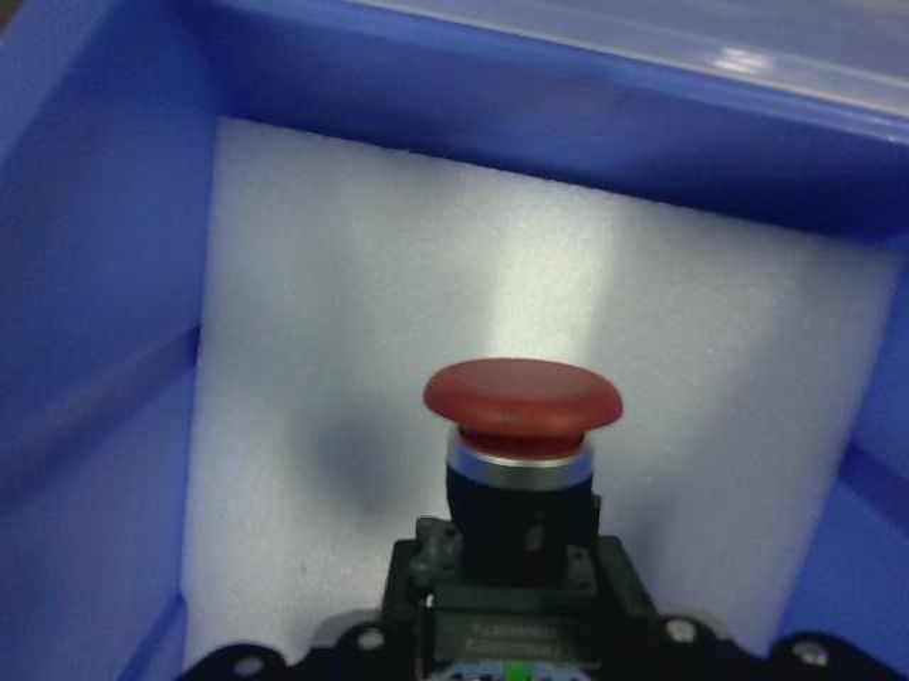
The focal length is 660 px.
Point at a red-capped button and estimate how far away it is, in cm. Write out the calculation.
Position in the image: (521, 407)
Edge pixels: (431, 408), (621, 408)
Size in pixels = 621 - 431 = 190 px
Real size ≈ 4.0 cm
Depth = focal length * real size / size in pixels = 660 * 4.0 / 190 = 13.9 cm
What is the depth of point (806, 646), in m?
0.104
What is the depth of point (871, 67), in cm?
12.8
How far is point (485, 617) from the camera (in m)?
0.125
